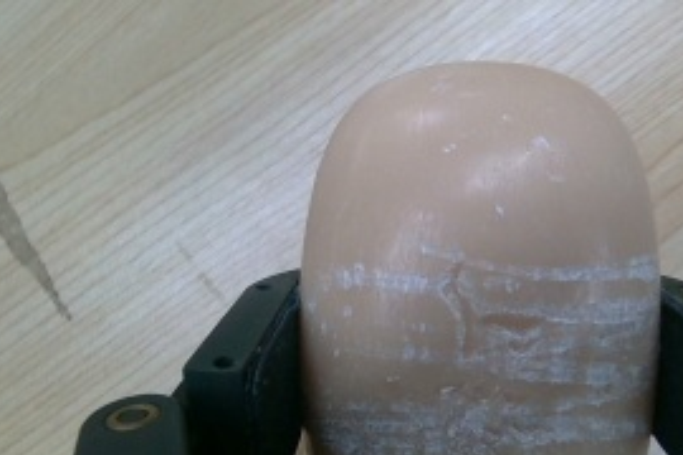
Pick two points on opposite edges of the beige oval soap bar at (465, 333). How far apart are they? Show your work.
Actual span ~ 5.1 cm
Edge pixels: (304, 333), (656, 333)
Span in pixels = 656 - 304 = 352 px
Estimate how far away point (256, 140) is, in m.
0.137
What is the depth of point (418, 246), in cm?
7.3
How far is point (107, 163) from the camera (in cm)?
13.8
